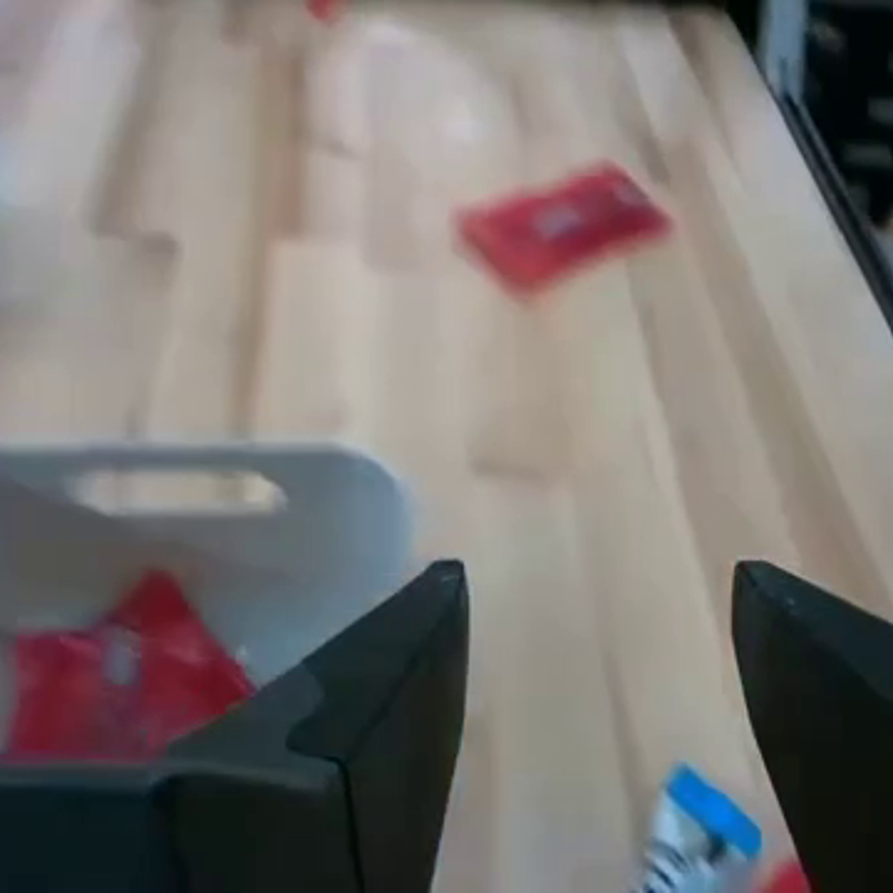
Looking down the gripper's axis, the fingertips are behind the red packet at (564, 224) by 34.7 cm.
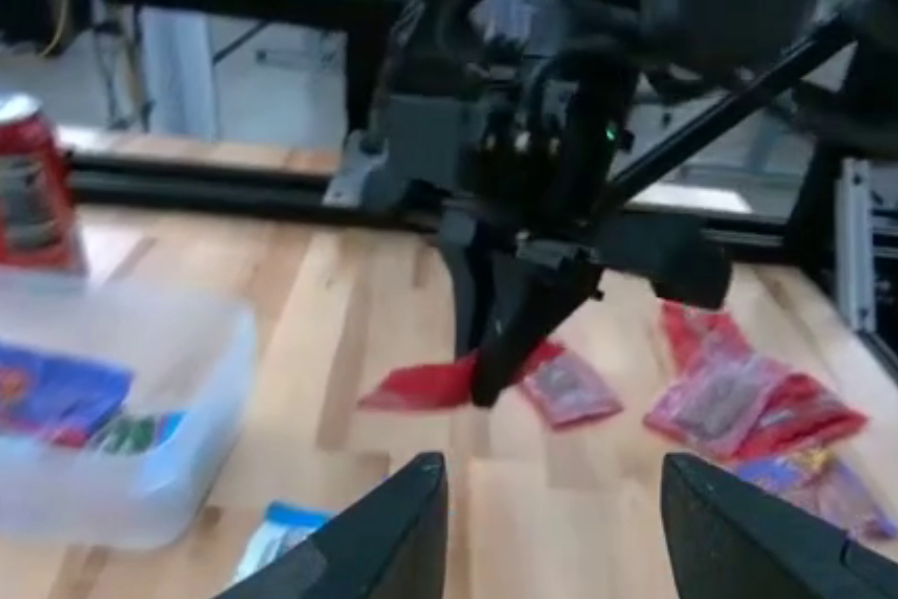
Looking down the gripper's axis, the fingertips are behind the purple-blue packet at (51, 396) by 22.2 cm.
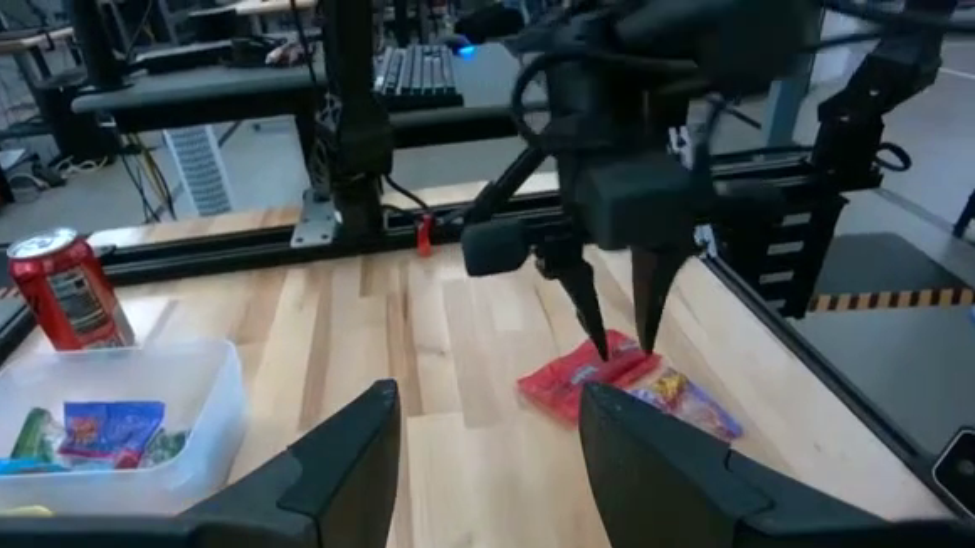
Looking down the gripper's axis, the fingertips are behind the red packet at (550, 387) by 29.1 cm.
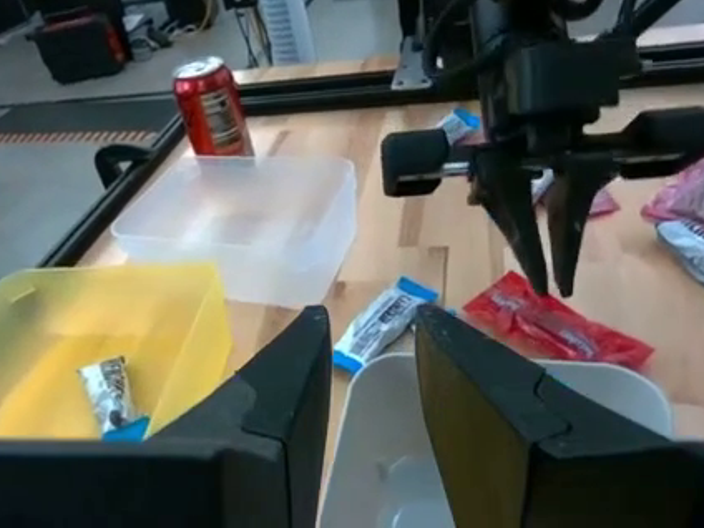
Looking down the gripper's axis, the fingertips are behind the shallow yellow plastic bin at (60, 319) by 29.2 cm.
